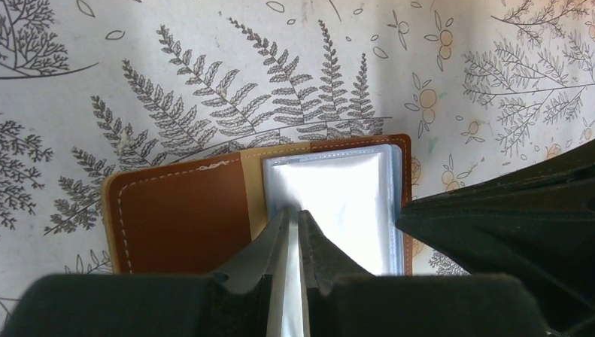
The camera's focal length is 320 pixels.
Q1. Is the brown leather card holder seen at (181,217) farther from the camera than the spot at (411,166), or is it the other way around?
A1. the spot at (411,166)

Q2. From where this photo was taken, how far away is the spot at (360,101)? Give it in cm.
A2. 16.8 centimeters

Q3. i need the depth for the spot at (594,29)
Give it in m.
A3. 0.244 meters

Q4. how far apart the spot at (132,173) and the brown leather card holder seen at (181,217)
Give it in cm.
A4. 2.6 centimeters

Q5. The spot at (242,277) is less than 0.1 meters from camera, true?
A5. yes

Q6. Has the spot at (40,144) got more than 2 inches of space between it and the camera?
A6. yes

